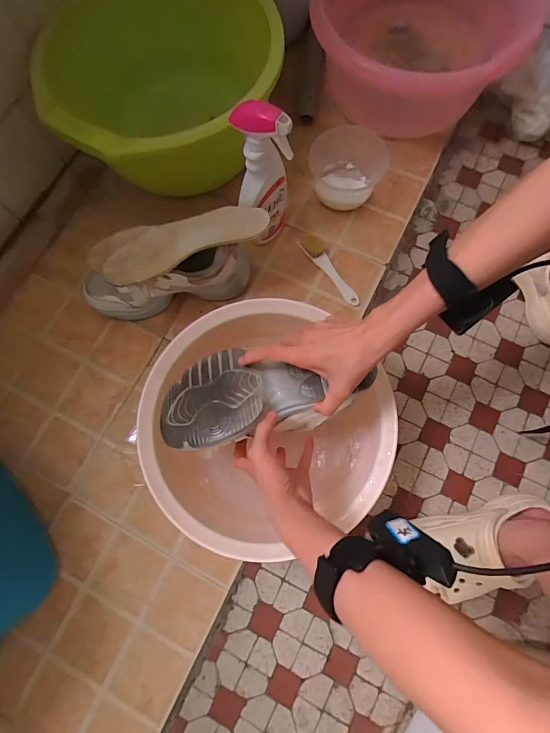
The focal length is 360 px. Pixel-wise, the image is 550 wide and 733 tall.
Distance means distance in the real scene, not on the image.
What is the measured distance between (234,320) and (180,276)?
0.12 m

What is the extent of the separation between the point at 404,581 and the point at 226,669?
441 millimetres

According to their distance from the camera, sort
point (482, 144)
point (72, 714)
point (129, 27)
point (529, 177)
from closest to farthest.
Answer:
point (529, 177), point (72, 714), point (129, 27), point (482, 144)

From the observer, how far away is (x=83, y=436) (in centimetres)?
61.0

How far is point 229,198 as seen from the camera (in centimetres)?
71.0

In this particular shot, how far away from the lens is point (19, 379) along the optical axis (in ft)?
2.11

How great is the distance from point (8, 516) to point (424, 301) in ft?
2.13

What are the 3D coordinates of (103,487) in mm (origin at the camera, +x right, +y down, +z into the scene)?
(-276, 195, 588)

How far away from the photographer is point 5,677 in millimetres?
530

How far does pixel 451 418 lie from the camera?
1.972 feet

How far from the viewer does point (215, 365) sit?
1.532ft

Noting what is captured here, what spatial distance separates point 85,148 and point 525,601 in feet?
3.00

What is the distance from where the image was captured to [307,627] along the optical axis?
21.15 inches

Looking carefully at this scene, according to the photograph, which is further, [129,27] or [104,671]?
[129,27]

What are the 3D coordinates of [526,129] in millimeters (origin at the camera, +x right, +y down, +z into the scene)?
(477, -450, 693)

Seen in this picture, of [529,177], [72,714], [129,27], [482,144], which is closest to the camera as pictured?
[529,177]

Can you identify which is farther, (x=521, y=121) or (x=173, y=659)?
(x=521, y=121)

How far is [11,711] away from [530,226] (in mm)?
864

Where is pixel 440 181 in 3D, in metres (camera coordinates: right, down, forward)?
(0.324, -0.362, 0.714)

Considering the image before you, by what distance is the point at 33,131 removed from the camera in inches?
25.54

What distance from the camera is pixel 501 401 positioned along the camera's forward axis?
605mm

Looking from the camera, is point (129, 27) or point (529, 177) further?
point (129, 27)

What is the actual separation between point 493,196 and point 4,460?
99.4cm
